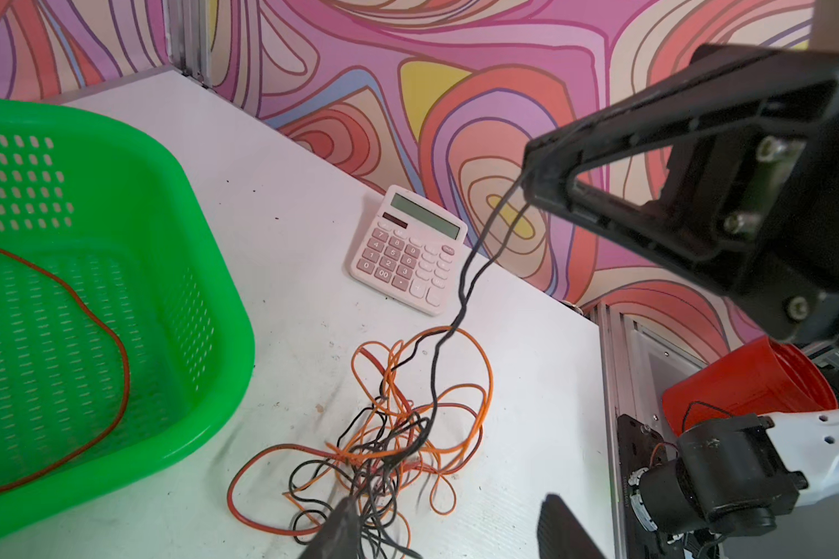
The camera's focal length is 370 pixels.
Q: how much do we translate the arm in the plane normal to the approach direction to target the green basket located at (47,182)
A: 29.9 centimetres to the left and 4.3 centimetres up in the end effector's frame.
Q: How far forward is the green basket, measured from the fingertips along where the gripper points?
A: Close to 23.0 centimetres.
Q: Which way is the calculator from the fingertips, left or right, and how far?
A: 4.6 centimetres to the left, more or less.
